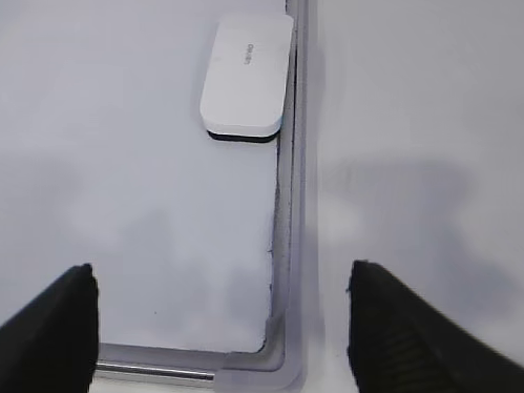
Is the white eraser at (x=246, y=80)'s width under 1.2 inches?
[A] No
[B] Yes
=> [A] No
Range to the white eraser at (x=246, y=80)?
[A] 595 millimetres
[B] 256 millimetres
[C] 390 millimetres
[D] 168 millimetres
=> [C] 390 millimetres
